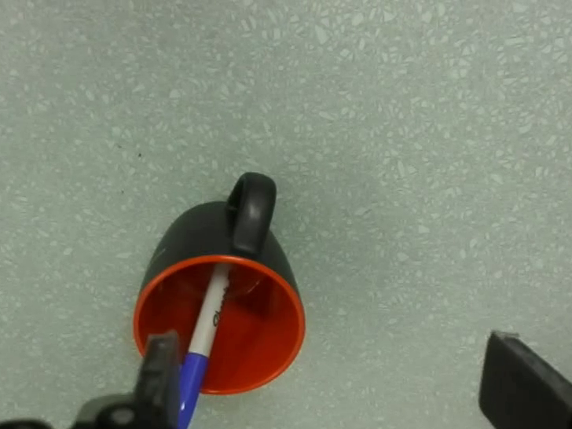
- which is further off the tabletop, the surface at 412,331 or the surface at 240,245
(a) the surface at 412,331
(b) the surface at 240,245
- b
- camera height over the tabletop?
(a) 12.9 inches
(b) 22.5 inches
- a
